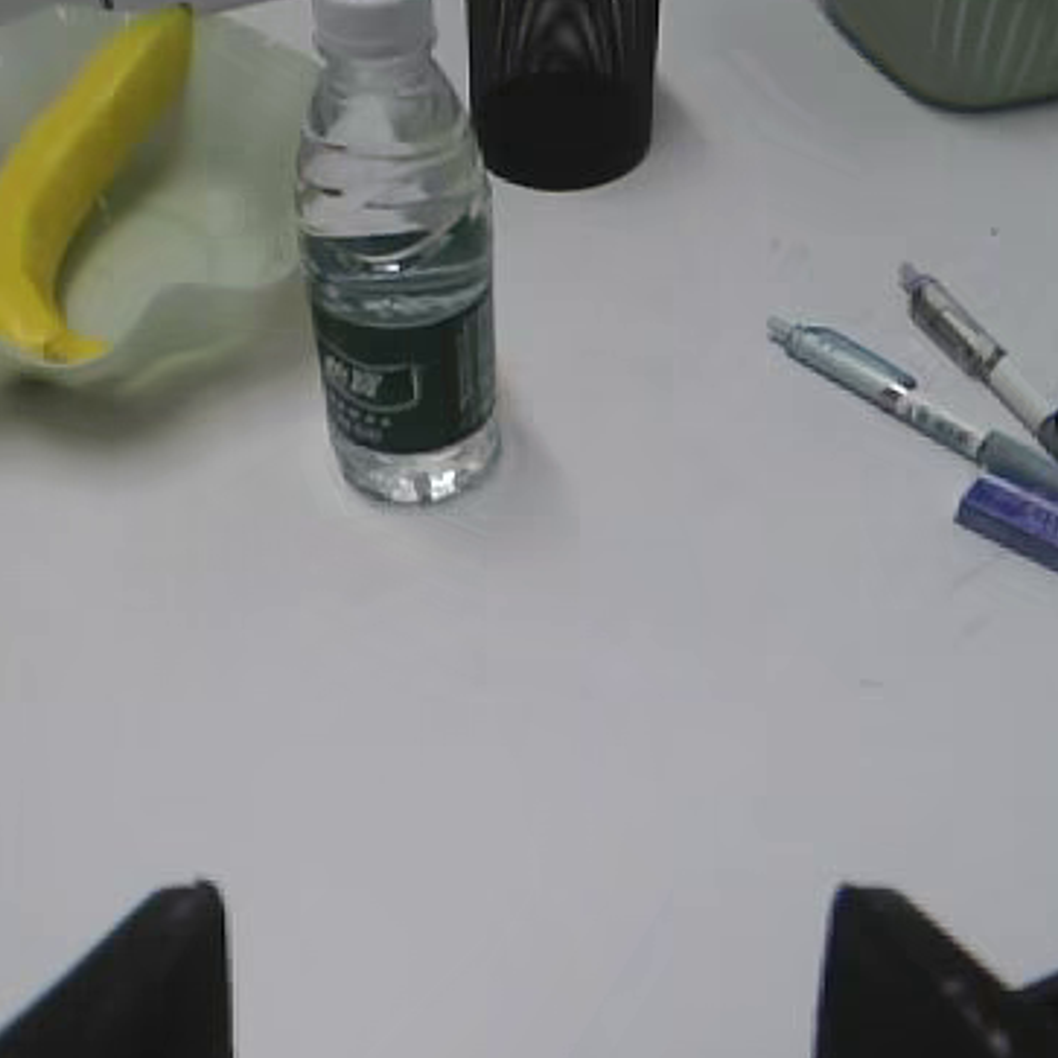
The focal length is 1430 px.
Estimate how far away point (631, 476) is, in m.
0.493
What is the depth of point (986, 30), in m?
0.584
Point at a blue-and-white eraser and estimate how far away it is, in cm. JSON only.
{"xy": [1015, 517], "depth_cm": 46.2}
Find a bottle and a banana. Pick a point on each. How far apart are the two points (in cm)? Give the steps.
Bottle: pixel (392, 176), depth ≈ 39.6 cm
Banana: pixel (74, 147), depth ≈ 55.7 cm
Gap in the image plane ≈ 14.5 cm
Depth gap = 55.7 − 39.6 = 16.1 cm
Distance = √(gap in the image plane² + depth gap²) = √(14.5² + 16.1²) = 21.7 cm
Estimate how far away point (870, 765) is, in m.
0.419
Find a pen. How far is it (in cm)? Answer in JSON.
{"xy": [820, 348], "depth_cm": 51.9}
